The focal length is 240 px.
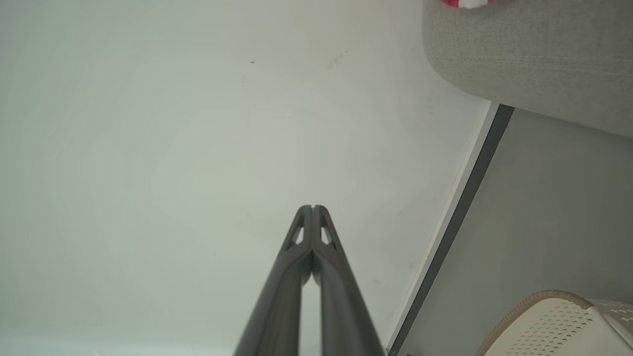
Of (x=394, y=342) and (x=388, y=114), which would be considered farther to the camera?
(x=394, y=342)

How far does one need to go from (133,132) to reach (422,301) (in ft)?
3.20

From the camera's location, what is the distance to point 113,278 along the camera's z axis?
2.370 ft

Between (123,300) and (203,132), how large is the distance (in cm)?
66.5

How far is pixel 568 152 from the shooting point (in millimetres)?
422

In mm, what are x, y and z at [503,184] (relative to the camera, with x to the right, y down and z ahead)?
(458, -30, 566)

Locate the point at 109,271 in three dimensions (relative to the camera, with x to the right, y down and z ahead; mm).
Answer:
(-625, 227, 708)

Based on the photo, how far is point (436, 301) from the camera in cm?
78.6

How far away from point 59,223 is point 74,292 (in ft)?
0.94

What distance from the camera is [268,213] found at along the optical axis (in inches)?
25.12

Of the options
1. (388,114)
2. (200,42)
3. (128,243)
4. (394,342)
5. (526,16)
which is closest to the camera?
(526,16)

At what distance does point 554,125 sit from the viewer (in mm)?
449

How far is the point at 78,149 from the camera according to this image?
0.53 metres

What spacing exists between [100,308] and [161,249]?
15.31 inches

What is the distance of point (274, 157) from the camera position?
0.57m

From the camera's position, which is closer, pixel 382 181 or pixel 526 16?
pixel 526 16

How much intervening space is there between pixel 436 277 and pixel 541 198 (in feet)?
1.39

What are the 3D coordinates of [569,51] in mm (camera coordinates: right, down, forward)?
(171, -97, 146)

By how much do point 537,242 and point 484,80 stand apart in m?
0.41

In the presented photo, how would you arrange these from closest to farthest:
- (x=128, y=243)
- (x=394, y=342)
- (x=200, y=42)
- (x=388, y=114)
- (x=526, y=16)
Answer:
(x=526, y=16)
(x=200, y=42)
(x=388, y=114)
(x=128, y=243)
(x=394, y=342)

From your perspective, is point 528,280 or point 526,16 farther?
point 528,280

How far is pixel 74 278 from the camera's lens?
28.02 inches

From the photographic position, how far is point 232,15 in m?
0.43
